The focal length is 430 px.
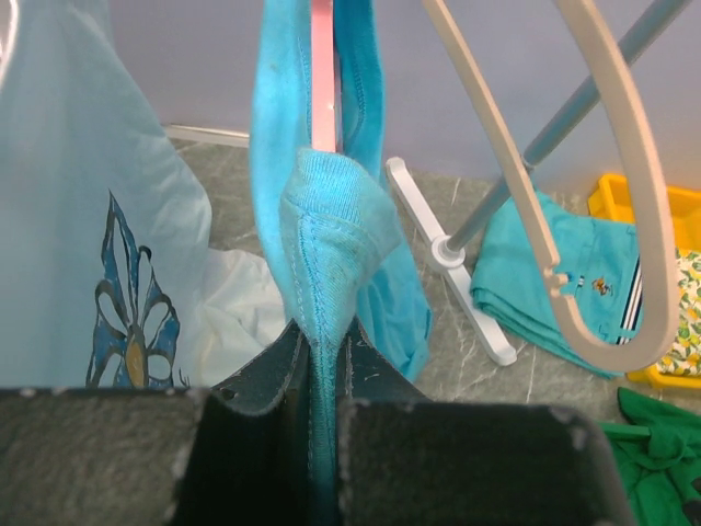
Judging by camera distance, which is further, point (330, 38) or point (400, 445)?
point (330, 38)

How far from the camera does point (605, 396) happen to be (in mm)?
645

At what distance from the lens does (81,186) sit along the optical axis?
270mm

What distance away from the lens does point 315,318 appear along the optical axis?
110 mm

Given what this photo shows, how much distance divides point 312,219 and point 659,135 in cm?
79.8

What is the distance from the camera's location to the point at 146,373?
361 mm

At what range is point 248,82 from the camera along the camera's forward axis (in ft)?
2.083

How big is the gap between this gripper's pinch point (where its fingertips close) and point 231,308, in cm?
41.8

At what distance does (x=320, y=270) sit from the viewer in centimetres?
11.2

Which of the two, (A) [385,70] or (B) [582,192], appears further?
(B) [582,192]

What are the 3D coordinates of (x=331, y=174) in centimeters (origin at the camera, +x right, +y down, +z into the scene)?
(-0.5, -2.6, 12.1)

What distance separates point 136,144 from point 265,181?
261mm

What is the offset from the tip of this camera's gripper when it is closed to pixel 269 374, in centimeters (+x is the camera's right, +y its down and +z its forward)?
(-1.0, 0.4, -6.2)

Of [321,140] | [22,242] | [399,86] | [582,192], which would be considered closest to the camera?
[321,140]

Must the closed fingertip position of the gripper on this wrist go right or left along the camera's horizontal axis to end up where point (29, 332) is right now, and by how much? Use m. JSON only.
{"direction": "left", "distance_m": 0.149}

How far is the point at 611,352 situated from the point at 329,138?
0.219 m

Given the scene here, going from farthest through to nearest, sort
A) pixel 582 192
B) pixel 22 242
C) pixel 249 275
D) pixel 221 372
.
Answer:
pixel 582 192
pixel 249 275
pixel 221 372
pixel 22 242

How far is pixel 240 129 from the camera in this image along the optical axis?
2.342 ft

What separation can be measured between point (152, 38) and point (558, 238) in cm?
68.8

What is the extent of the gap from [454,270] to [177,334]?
0.405 m

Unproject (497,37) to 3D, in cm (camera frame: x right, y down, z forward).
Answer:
(19.4, -29.7, 55.3)

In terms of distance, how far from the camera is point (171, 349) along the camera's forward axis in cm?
43.5

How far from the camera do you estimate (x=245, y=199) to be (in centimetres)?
65.8

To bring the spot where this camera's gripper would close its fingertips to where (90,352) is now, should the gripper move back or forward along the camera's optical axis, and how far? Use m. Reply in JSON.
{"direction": "forward", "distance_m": 0.109}

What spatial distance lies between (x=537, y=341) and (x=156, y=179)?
563mm

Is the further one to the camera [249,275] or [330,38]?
[249,275]

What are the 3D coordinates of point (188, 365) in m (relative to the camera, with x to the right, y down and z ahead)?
(-0.179, 0.111, 0.477)
